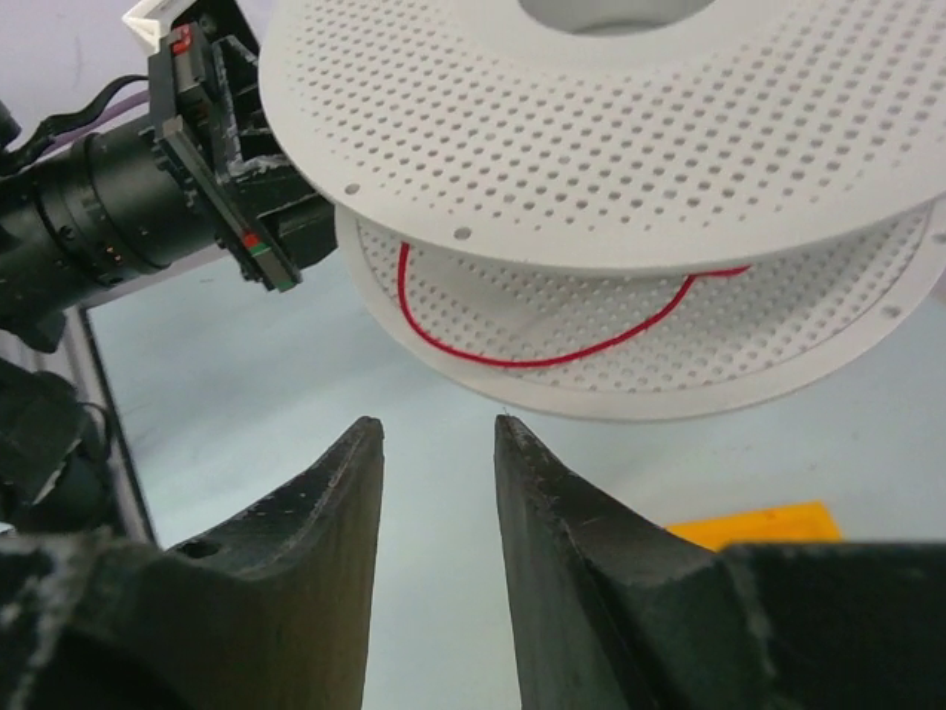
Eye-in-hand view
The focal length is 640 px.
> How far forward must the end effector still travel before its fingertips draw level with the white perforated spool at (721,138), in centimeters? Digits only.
3.3
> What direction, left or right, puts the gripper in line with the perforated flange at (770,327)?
right
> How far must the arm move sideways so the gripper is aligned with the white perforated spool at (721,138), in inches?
right by 2.2
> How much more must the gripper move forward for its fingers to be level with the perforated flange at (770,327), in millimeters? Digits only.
41
